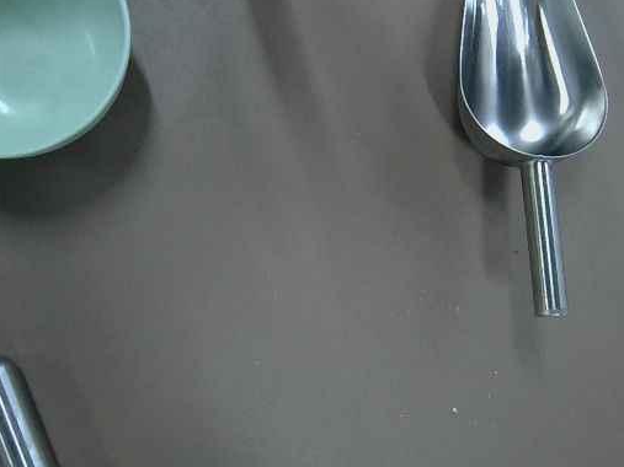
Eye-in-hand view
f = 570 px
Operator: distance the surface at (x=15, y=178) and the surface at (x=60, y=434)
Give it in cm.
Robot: Close to 15.5 cm.
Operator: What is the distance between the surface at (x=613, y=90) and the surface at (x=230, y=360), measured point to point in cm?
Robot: roughly 32.5 cm
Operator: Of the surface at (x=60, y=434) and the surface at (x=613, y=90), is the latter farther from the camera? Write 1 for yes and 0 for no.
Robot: 1
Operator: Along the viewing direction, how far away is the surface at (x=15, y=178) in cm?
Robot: Estimated at 34.2 cm.
